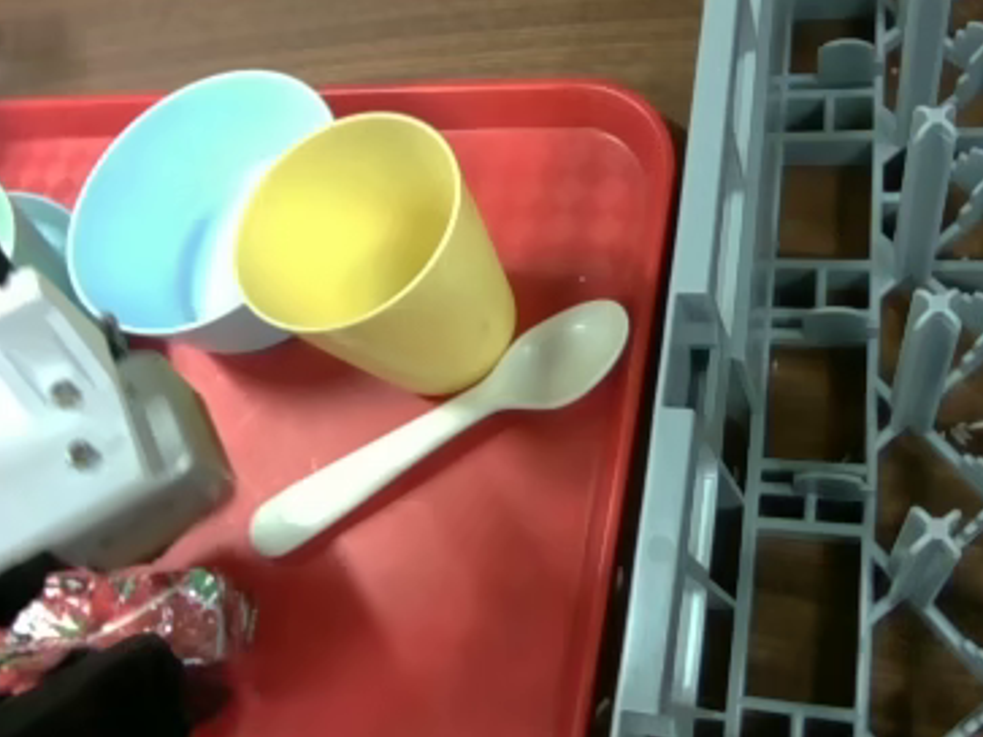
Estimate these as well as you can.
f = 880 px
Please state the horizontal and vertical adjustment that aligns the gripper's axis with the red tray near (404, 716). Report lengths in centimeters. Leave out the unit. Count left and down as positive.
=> (+6.4, +15.6)
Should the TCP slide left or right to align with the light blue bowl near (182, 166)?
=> left
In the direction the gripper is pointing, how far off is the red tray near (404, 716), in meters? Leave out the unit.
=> 0.141
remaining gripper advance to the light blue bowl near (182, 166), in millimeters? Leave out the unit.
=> 302
